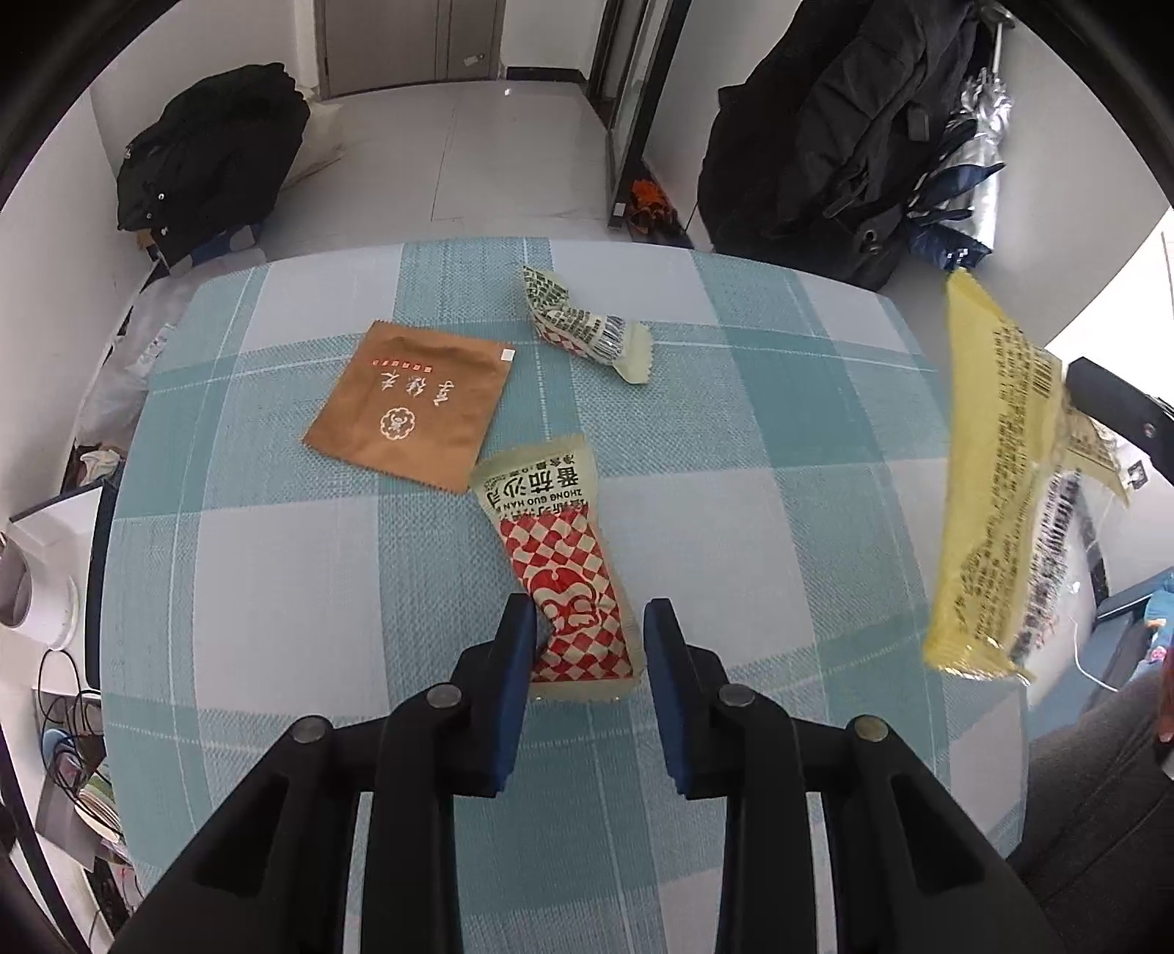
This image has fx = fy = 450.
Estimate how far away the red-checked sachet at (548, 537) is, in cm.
12.9
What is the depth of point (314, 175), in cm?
88.1
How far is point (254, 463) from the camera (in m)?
0.134
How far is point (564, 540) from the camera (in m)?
0.125
